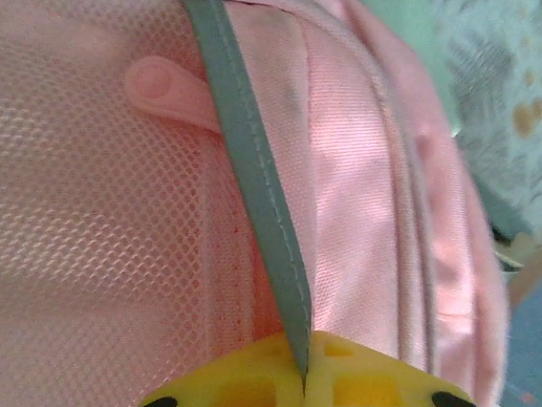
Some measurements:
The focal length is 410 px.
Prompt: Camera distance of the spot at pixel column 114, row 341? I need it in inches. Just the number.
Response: 4

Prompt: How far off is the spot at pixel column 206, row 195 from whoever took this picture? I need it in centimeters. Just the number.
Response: 10

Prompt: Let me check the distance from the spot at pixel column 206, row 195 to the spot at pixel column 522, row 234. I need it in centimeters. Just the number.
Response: 36

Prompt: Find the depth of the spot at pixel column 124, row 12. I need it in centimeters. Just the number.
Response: 10

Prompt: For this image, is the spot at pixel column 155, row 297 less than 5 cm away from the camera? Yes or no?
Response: no

